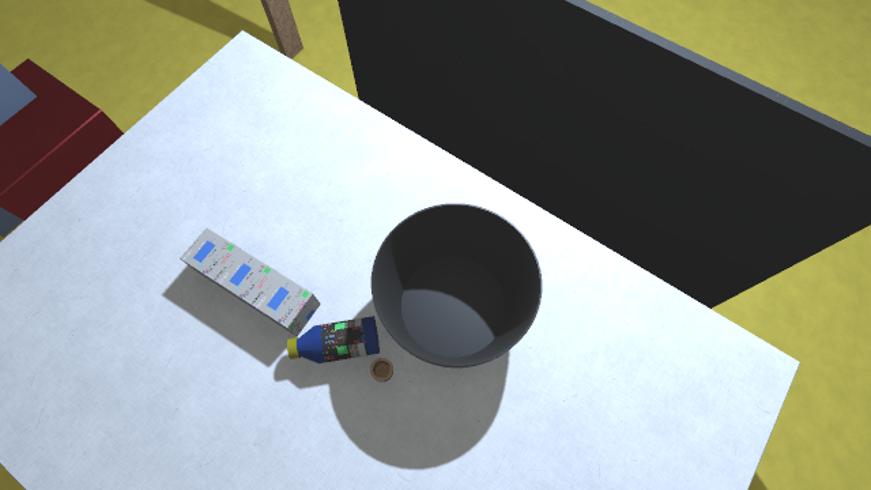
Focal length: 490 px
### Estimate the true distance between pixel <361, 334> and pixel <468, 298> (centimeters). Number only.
18.1

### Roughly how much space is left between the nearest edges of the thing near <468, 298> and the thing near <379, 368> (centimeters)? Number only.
3.5

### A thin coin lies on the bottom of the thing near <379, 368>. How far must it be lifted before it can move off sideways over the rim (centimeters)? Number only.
1.9

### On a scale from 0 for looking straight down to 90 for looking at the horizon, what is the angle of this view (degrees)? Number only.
23

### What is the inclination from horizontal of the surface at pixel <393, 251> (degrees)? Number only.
79

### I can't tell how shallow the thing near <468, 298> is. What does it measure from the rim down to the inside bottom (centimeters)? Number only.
12.4

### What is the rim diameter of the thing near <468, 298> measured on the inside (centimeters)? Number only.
22.5

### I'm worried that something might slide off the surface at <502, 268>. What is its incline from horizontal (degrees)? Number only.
70

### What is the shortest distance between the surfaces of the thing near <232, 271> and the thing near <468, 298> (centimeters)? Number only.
10.2

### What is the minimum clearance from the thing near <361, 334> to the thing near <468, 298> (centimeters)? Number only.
2.1

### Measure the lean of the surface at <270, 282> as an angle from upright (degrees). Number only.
90

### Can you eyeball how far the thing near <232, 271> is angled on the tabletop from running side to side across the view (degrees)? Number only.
31

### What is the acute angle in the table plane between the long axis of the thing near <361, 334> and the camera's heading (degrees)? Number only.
80

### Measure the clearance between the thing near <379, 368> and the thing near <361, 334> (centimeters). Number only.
0.7

